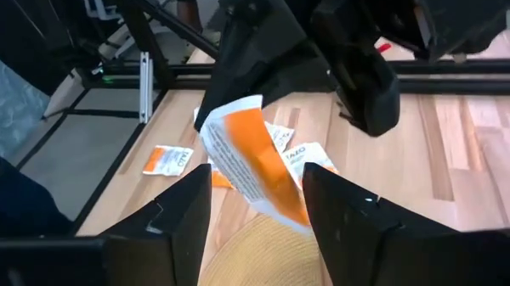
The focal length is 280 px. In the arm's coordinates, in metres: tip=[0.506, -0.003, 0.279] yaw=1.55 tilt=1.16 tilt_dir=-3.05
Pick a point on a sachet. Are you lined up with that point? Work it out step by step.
Sachet: at (251, 162)
Where the gripper would land if it went straight down: (265, 184)
Gap right in the picture: about -0.004 m
Gap up in the picture: about 0.008 m
Picture right, in the arm's axes = (cos(yaw), sin(yaw)) = (cos(1.55), sin(1.55)) = (0.021, 1.000)
Picture up, in the arm's axes = (-sin(yaw), cos(yaw)) = (-1.000, 0.021)
Move = gap right * picture right + gap up * picture up = -0.004 * (0.021, 1.000) + 0.008 * (-1.000, 0.021) = (-0.008, -0.004) m
Target = tip + move = (0.506, -0.003) + (-0.008, -0.004) = (0.498, -0.007) m
Distance to move = sqrt((-0.008)^2 + (-0.004)^2) = 0.009 m
Lined up (within 0.02 m)? 0.009 < 0.02, so yes
